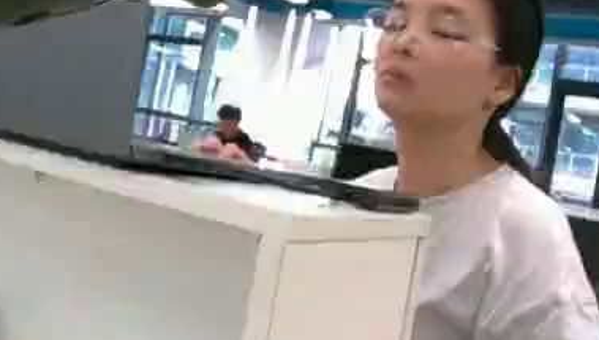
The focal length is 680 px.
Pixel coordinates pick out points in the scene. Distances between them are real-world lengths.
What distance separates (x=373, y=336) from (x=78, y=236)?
348mm

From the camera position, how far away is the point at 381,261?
0.47 m

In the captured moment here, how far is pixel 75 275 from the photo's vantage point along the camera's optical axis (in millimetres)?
688

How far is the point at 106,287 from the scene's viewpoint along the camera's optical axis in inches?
26.12

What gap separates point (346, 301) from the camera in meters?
0.43

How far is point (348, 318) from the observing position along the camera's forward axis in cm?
43.9

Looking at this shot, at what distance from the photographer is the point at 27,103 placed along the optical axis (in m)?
0.48

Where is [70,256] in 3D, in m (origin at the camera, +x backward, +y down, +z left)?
(-0.691, 0.086, 0.230)

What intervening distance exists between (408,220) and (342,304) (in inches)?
3.49

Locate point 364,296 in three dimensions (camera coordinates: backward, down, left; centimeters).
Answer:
(-45.3, 8.3, -4.3)

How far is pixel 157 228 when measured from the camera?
2.053 ft

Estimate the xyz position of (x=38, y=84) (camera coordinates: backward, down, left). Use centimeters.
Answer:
(-47.1, -6.0, 18.1)

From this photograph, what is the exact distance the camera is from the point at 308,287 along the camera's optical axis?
39.3 cm

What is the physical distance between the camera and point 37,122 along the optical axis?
0.47 meters

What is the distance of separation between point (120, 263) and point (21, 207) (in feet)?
0.52
